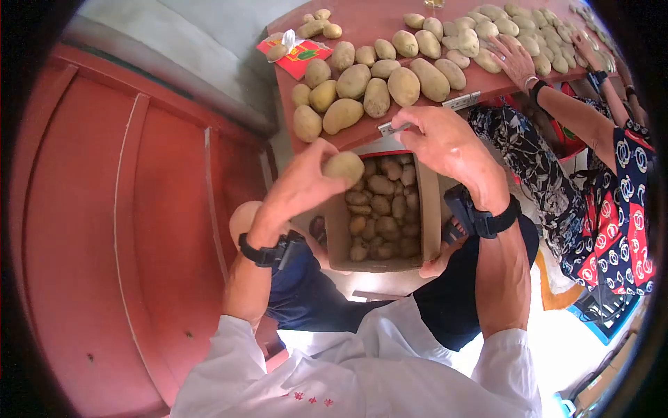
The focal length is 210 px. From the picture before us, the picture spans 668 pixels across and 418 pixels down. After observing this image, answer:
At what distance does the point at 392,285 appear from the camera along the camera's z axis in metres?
0.74

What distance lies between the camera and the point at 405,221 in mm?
689

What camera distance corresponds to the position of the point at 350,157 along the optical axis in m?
0.34

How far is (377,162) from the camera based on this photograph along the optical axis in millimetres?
737

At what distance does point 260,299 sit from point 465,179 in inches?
13.96

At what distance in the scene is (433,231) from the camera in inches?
21.21

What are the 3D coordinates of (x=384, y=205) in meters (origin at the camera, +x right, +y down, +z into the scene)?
(0.171, -0.023, 0.728)

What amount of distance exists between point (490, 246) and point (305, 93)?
1.566 ft

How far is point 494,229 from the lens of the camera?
188mm

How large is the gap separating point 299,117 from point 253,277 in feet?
1.08

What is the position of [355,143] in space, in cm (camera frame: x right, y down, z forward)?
(4.6, -14.8, 44.8)

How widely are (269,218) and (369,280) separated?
0.60 metres

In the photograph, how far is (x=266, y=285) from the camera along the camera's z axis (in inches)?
13.26

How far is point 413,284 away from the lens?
697mm

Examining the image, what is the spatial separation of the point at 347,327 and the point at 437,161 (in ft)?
1.53

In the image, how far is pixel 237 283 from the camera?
29.6 centimetres

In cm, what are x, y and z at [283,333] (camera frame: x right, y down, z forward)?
(-11.7, 28.1, 42.6)

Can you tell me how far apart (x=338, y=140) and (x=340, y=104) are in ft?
0.27
